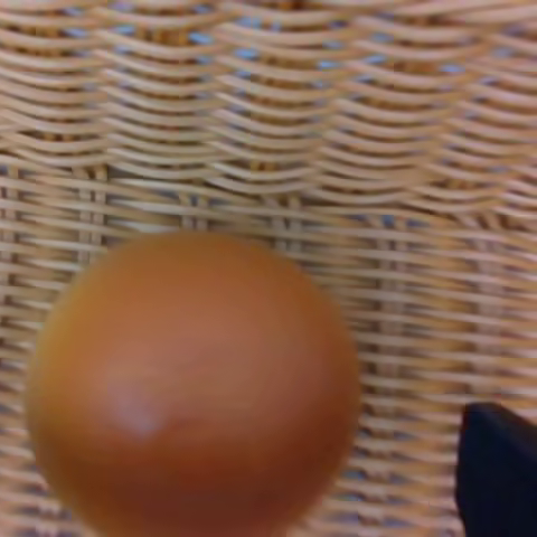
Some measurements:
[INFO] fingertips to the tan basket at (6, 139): 0.09 m
